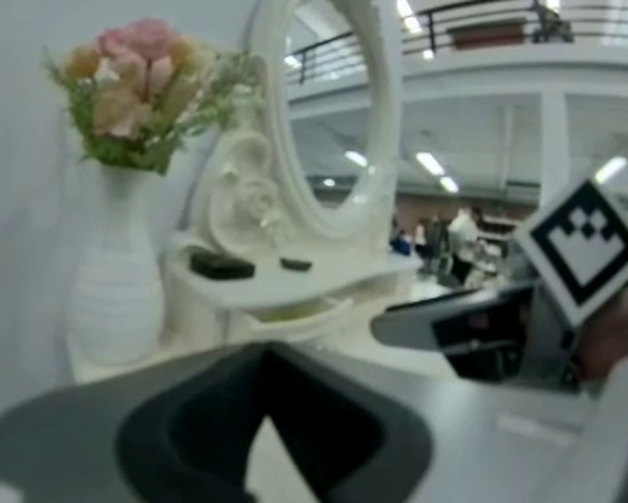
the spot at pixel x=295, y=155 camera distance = 42 centimetres
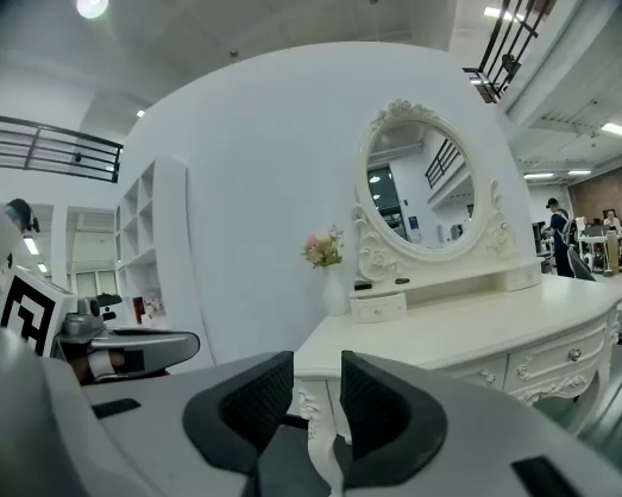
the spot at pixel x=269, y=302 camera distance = 88 centimetres
